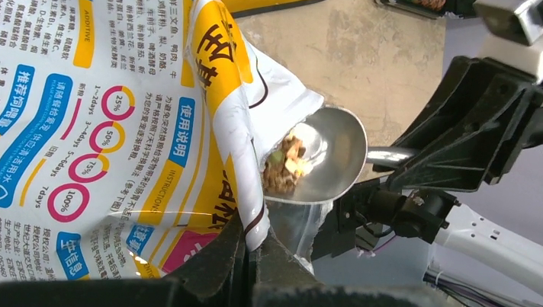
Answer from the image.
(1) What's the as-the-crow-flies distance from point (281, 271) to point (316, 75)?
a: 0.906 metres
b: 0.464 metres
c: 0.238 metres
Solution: b
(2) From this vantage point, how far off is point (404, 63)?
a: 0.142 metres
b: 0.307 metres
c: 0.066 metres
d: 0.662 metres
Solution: d
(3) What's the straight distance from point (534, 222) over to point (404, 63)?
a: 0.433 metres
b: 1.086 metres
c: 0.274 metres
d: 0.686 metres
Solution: a
